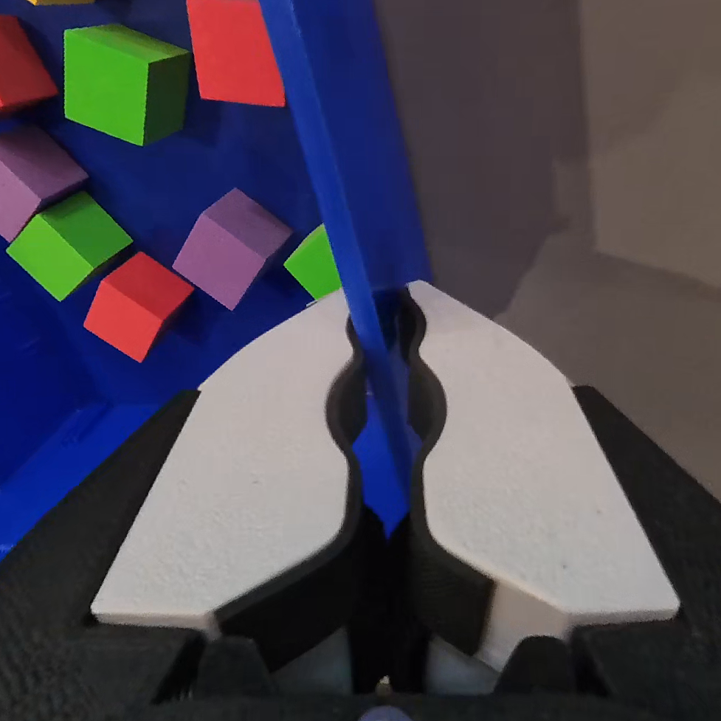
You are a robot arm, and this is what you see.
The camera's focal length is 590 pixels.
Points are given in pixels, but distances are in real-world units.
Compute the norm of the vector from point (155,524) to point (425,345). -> 5.2 centimetres.
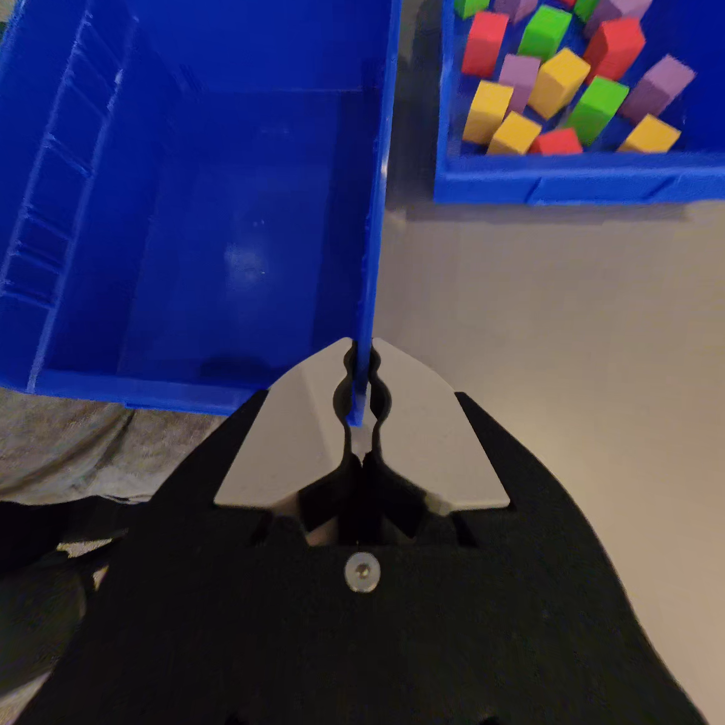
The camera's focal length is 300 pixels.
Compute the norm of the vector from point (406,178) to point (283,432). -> 24.2 centimetres.
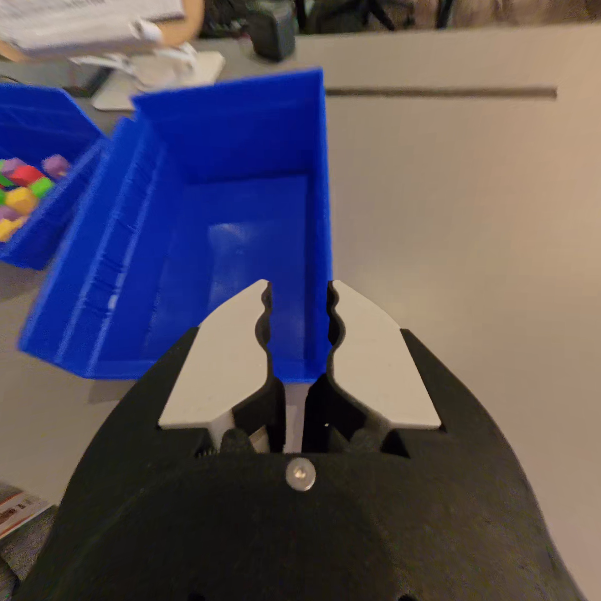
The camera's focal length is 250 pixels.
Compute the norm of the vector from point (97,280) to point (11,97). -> 34.5 centimetres.
